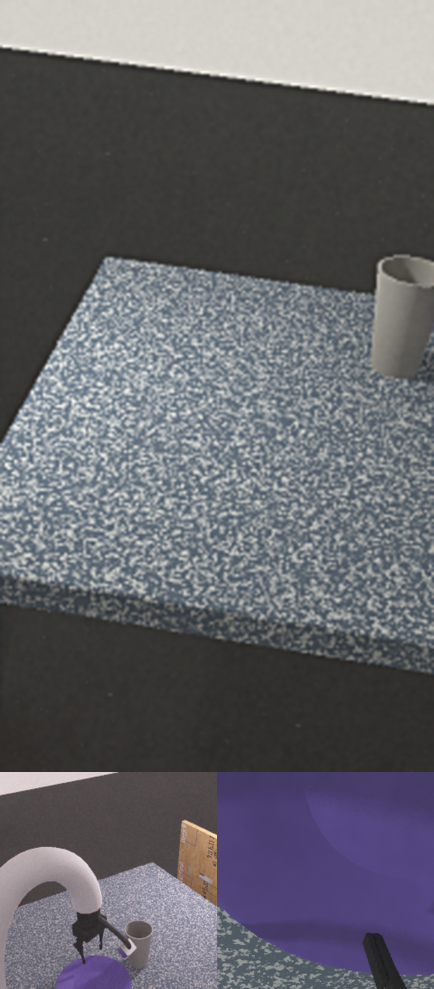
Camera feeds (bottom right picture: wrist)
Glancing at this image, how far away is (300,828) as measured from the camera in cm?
12.0

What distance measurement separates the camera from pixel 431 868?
0.15 metres

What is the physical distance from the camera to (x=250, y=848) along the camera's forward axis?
112mm

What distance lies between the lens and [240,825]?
0.11 meters

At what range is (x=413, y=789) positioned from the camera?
0.395 ft

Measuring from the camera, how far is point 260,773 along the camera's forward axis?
0.10 m
